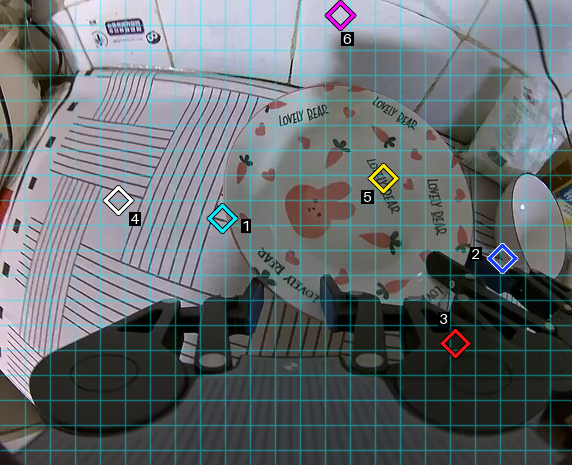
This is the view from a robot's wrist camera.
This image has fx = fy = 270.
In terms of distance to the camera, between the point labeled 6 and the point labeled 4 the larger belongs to the point labeled 4.
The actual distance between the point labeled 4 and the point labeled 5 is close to 24.2 centimeters.
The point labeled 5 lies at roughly 21.6 centimeters from the camera.
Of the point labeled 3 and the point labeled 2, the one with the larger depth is the point labeled 2.
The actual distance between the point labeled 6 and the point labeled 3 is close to 25.0 centimeters.
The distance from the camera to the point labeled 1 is 21.9 centimeters.
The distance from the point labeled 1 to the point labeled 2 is 28.4 centimeters.
